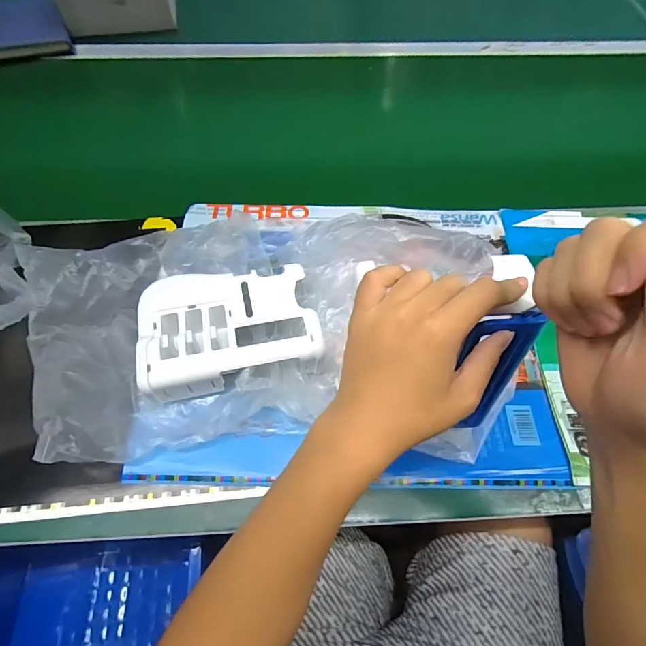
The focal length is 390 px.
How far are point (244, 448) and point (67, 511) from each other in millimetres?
169

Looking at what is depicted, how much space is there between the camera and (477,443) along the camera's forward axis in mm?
387

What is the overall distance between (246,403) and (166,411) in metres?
0.085

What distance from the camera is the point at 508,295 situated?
0.807ft

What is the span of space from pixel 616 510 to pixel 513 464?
15.8cm

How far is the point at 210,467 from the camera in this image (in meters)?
0.386

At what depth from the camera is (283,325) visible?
1.416ft

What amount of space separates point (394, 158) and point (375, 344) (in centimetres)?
177.7

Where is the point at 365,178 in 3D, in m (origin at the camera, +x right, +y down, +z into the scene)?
(0.210, -0.705, 1.935)

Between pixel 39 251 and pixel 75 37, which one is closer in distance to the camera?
pixel 39 251

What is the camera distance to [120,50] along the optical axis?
80.6 cm

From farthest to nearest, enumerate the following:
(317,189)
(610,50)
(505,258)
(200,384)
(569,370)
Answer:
(317,189)
(610,50)
(200,384)
(505,258)
(569,370)

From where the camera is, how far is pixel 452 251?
0.460 m

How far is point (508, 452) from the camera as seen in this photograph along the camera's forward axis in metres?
0.392

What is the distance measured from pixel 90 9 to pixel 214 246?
0.659m

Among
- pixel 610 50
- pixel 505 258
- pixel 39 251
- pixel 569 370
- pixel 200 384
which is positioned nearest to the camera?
pixel 569 370

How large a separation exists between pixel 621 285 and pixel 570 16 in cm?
137.2

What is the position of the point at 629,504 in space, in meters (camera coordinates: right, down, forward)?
(0.179, 0.106, 0.223)

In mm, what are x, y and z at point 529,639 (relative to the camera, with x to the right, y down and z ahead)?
(234, 359, 432)

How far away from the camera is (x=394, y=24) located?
4.284 ft

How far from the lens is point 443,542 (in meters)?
0.532

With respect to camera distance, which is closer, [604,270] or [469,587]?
[604,270]

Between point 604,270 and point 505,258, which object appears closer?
point 604,270
